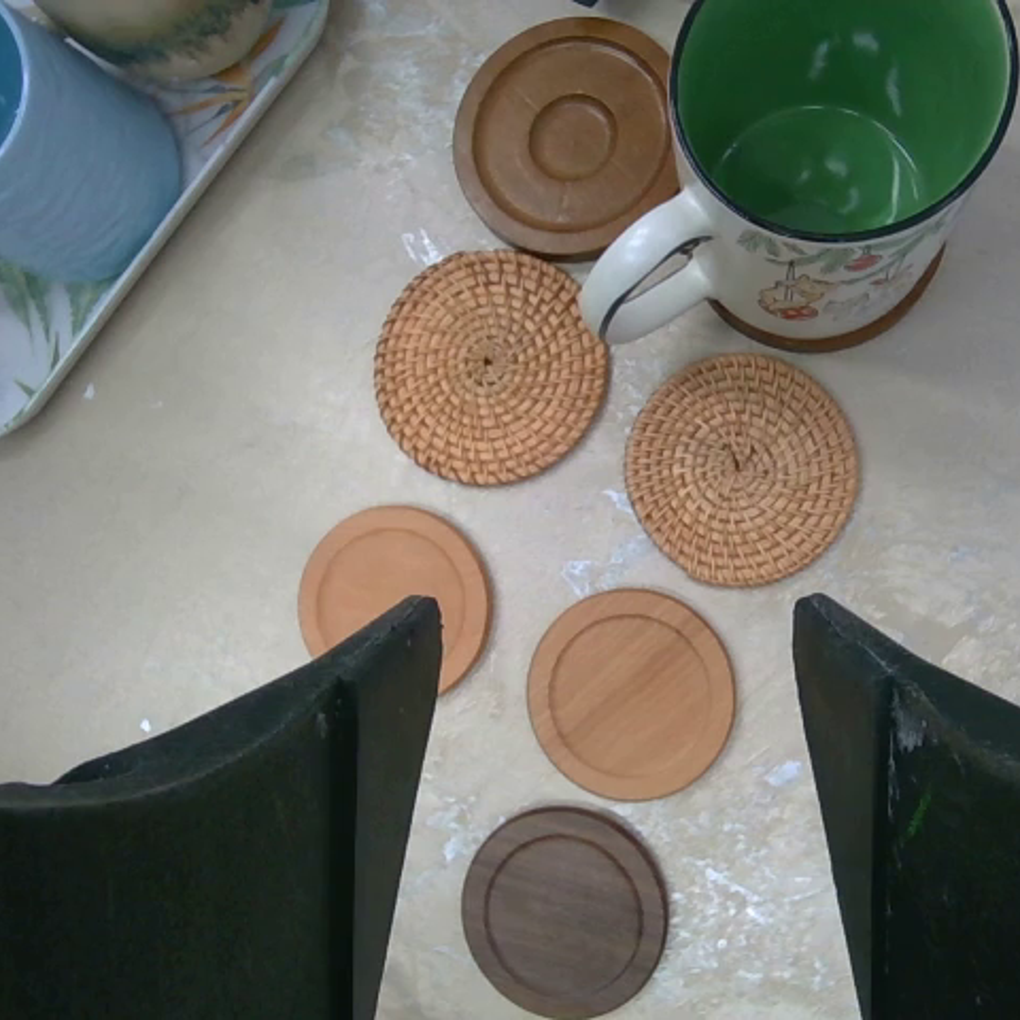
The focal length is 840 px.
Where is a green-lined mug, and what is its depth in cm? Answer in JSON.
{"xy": [842, 126], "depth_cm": 33.4}
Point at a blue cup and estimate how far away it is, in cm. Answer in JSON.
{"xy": [52, 160], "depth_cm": 33.2}
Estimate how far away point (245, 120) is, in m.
0.383
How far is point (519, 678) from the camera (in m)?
0.370
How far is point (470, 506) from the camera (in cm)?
37.7
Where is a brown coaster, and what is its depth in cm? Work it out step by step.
Pixel: (491, 366)
Edge pixels: (375, 367), (606, 367)
Size in pixels = 606 − 375 = 231 px
Real size ≈ 10.7 cm
Distance from the camera = focal length × real size ÷ size in pixels = 840 × 10.7 ÷ 231 = 38.9 cm
